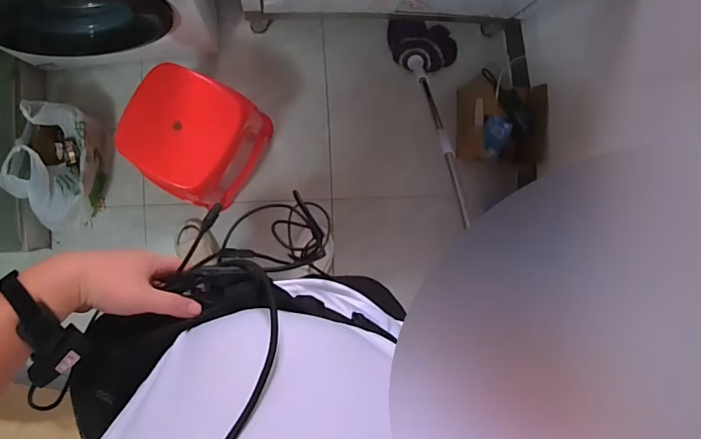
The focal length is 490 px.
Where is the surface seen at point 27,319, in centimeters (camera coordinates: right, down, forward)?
(-25.4, 8.4, 32.7)

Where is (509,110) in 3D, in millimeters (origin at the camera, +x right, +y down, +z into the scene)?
(472, -304, 1353)

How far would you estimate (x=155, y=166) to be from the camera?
3.413 ft

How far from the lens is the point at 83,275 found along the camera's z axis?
1.194 ft

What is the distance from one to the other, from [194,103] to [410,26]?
0.720 meters

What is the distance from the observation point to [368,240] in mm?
1426

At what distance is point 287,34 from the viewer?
54.63 inches

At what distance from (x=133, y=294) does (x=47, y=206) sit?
0.962 meters

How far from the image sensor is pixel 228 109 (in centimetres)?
103.1

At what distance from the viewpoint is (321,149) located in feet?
4.644

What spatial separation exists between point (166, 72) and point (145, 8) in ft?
0.520

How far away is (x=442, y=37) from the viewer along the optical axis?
142.3 centimetres

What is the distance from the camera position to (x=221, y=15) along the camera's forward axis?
4.340 feet

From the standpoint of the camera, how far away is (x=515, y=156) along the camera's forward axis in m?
1.386

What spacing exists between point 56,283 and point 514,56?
4.660 ft

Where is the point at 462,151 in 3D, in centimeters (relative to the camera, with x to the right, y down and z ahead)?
(33.8, -19.6, 143.1)

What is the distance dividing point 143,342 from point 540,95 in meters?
1.233
